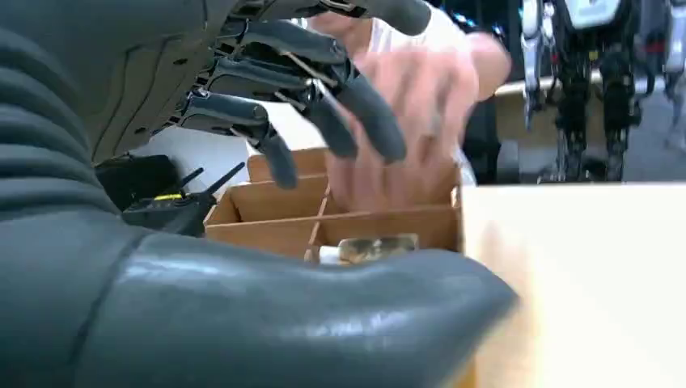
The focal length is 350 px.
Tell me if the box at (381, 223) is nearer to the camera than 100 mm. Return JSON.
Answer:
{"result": false}
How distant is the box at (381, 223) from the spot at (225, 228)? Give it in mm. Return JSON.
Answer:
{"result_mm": 126}
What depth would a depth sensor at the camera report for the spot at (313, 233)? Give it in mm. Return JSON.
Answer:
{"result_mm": 256}
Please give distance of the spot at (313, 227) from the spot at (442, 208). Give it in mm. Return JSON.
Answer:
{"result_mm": 95}
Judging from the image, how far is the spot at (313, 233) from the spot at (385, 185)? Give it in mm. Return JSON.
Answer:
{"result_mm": 64}
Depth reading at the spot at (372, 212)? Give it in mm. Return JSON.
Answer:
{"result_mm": 264}
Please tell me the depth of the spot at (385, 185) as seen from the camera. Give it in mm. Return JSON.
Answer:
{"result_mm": 262}
